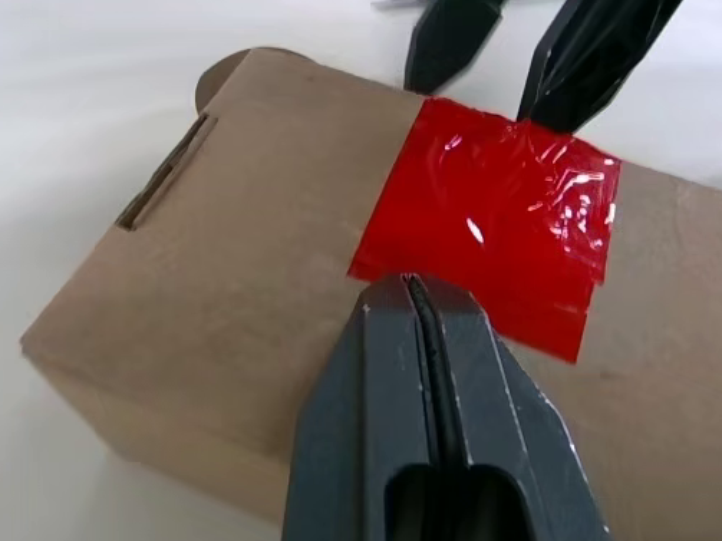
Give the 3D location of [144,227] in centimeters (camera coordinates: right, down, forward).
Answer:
(-4.3, -0.9, 11.1)

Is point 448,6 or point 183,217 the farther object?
point 448,6

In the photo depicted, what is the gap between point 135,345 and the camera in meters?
0.098

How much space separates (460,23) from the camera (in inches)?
7.39

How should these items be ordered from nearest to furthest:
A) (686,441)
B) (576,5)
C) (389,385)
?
(389,385) → (686,441) → (576,5)

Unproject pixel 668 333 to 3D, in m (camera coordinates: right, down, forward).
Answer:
(0.060, 0.012, 0.109)

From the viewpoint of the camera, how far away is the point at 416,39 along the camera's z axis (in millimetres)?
194

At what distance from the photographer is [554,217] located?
117mm

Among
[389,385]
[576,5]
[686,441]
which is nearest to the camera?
[389,385]

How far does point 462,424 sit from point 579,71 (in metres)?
0.114

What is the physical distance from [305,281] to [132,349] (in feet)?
0.107

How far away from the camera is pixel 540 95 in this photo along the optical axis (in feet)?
0.480

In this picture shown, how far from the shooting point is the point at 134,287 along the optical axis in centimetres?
10.4

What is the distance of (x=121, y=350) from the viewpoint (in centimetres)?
9.7

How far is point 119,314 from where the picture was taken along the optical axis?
0.330ft

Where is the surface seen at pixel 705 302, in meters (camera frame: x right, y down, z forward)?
(0.070, 0.006, 0.113)

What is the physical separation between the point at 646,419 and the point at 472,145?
6.5cm

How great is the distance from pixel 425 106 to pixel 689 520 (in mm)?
97

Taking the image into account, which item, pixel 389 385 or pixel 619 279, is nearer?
pixel 389 385

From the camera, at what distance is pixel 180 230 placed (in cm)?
11.2

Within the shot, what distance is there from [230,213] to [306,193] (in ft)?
0.053

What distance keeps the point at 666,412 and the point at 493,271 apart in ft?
0.132

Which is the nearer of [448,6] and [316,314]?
[316,314]
